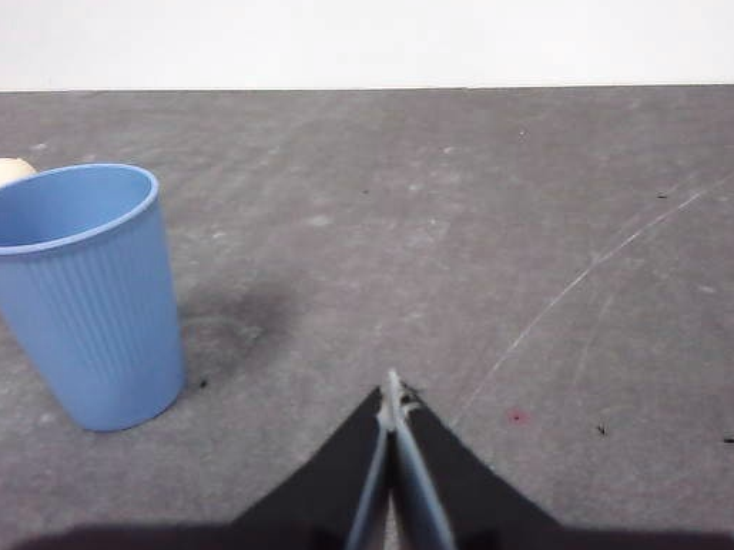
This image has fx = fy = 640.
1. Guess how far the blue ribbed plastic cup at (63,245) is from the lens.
Depth: 244 mm.
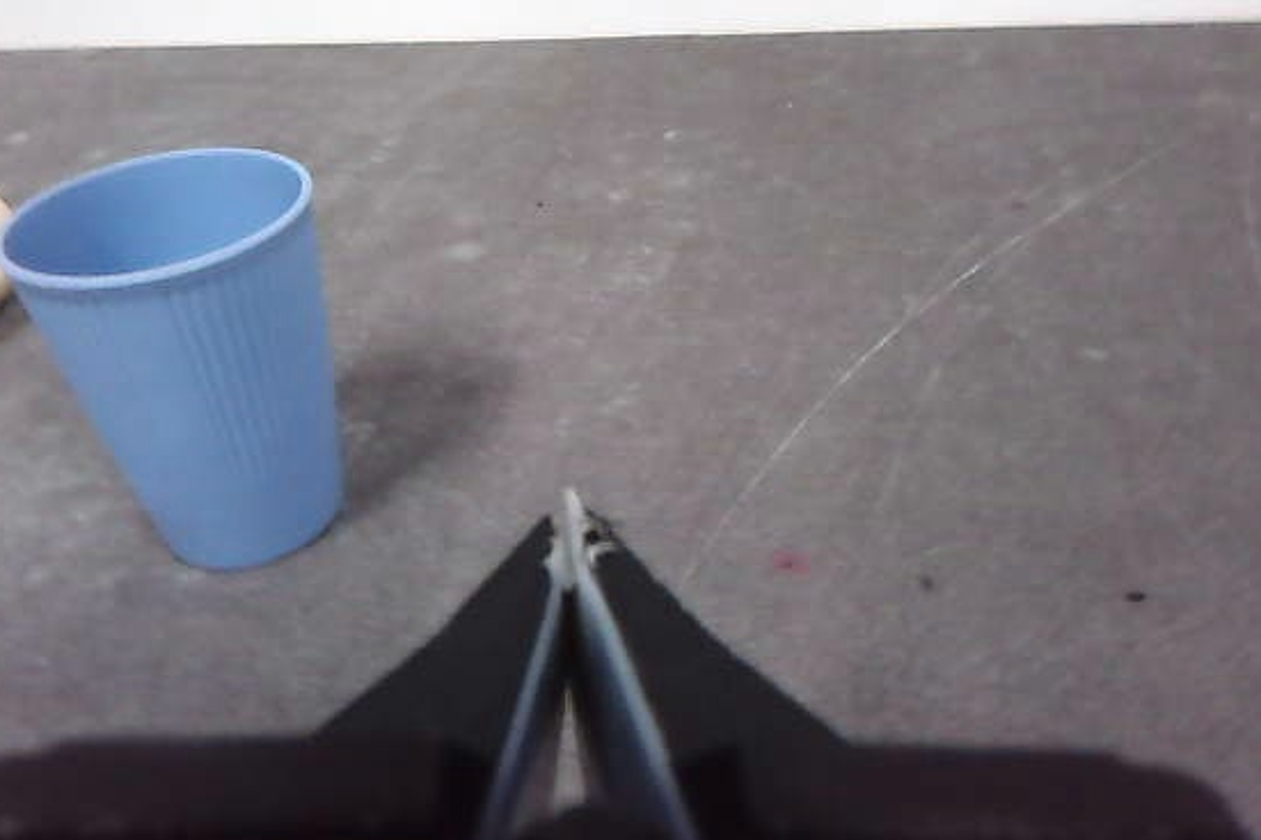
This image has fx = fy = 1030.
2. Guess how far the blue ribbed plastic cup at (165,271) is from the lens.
Depth: 250 mm.
